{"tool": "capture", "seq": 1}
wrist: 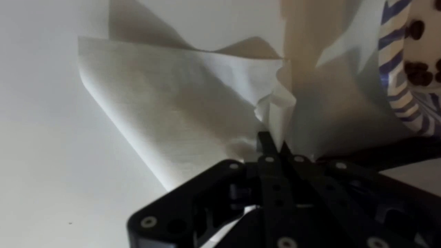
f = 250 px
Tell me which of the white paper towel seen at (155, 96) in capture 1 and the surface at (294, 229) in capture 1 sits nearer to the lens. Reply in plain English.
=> Pretty sure it's the surface at (294, 229) in capture 1.
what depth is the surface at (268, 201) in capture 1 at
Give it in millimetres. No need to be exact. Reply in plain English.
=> The camera is 90 millimetres from the surface at (268, 201) in capture 1.
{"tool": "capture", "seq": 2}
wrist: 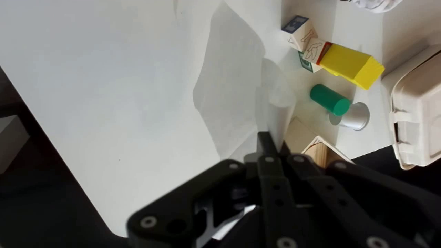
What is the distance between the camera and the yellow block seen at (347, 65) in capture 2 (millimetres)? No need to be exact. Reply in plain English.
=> It's roughly 280 millimetres from the lens.
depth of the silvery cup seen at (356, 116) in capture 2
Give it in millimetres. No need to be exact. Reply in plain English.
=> I'd estimate 406 millimetres.
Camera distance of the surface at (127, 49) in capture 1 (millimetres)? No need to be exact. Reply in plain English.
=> 141 millimetres.
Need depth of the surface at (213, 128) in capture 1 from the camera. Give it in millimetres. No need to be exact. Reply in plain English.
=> I'd estimate 164 millimetres.
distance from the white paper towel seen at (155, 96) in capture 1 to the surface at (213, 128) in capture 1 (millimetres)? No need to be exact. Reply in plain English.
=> 42 millimetres or so.
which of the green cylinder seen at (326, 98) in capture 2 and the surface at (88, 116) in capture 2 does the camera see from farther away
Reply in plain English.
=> That's the green cylinder seen at (326, 98) in capture 2.
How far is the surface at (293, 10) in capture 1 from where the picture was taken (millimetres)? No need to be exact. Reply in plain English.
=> I'd estimate 151 millimetres.
